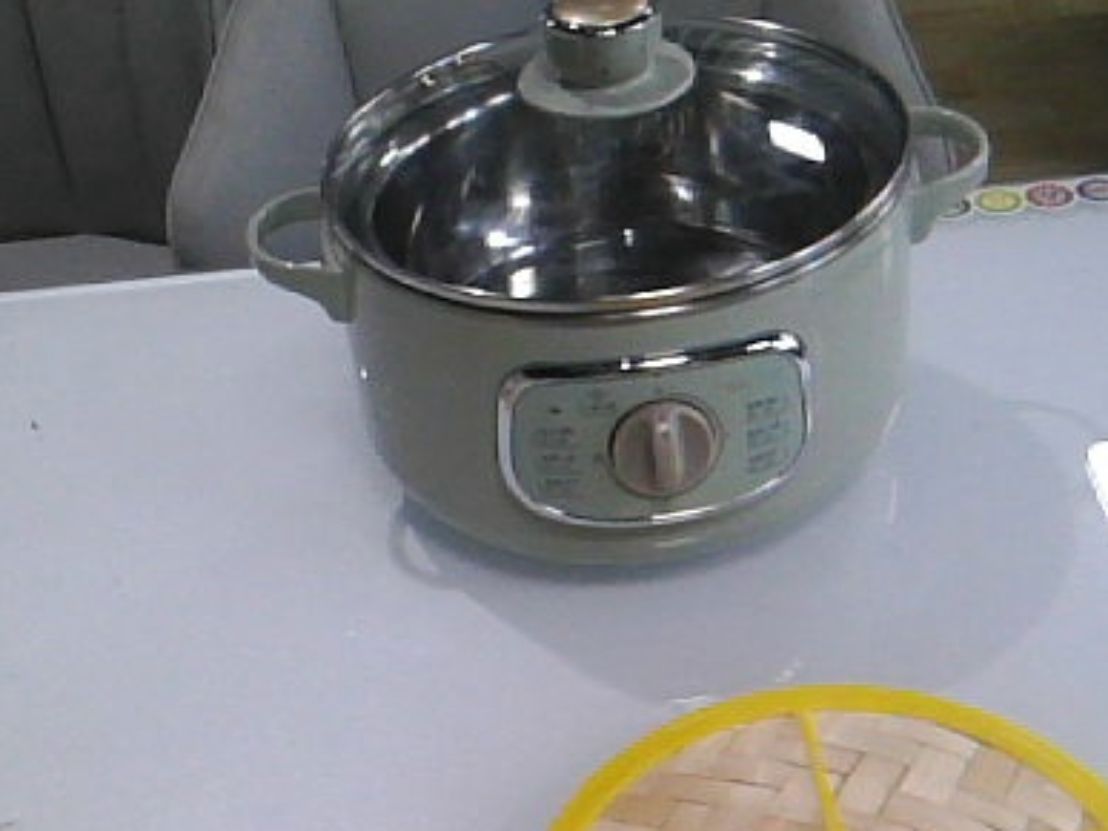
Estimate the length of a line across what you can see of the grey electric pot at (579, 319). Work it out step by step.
Real span ≈ 25.2 cm
Opposite edges: (328, 171), (900, 383)
Span in the image = √((900 - 328)² + (383 - 171)²) = 610 px
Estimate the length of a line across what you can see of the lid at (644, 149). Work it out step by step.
Real span ≈ 23.5 cm
Opposite edges: (333, 149), (906, 149)
Span in the image = 906 - 333 = 573 px
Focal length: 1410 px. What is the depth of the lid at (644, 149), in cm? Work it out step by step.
Distance = focal length × real span / span in the image = 1410 × 23.5 / 573 = 57.8 cm
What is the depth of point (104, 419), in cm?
72.6
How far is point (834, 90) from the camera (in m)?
0.596
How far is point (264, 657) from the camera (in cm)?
59.5
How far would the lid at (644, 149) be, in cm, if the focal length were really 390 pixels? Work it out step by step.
Distance = focal length × real span / span in the image = 390 × 23.5 / 573 = 16.0 cm
